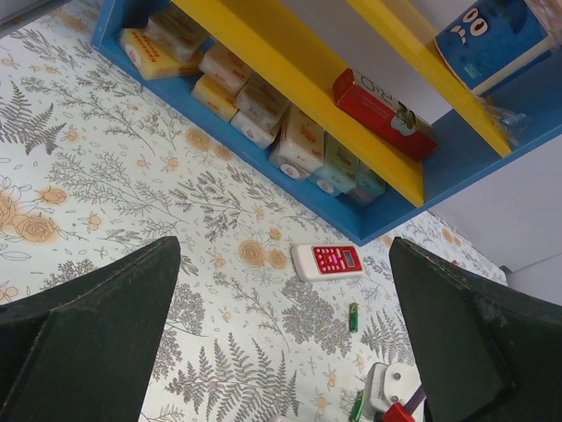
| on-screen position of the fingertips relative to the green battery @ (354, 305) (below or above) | Above. |
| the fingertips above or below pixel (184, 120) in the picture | Below. |
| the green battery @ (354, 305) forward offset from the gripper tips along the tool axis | 14.7 cm. |
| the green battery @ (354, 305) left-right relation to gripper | Right. |
